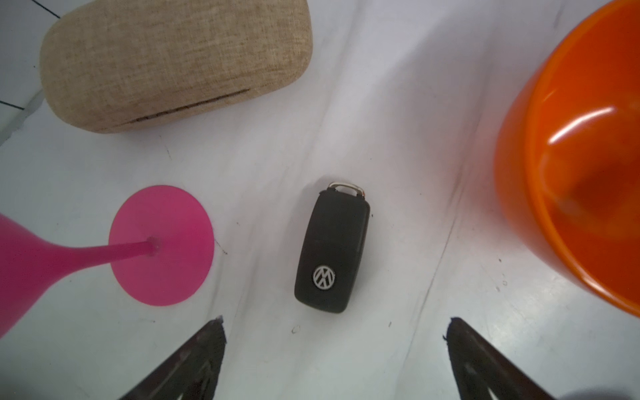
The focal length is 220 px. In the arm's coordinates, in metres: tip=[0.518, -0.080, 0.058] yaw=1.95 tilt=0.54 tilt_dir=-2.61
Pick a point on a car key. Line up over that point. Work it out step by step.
Car key: pixel (332, 249)
Going straight down, the gripper lands at: (333, 303)
Offset right in the image ≈ 0.000 m
Offset up in the image ≈ 0.027 m
Image right, in the arm's axes = (cos(yaw), sin(yaw)) = (cos(1.95), sin(1.95)) = (-0.370, 0.929)
Image up, in the arm's axes = (-sin(yaw), cos(yaw)) = (-0.929, -0.370)
Move = offset right · image right + offset up · image up = 0.000 · (-0.370, 0.929) + 0.027 · (-0.929, -0.370) = (-0.025, -0.010) m
New position = tip + move = (0.518, -0.080) + (-0.025, -0.010) = (0.493, -0.090) m
Length of the move = √((-0.025)² + (-0.010)²) = 0.027 m
Lined up to begin with (within 0.02 m)? 0.027 ≥ 0.02, so no
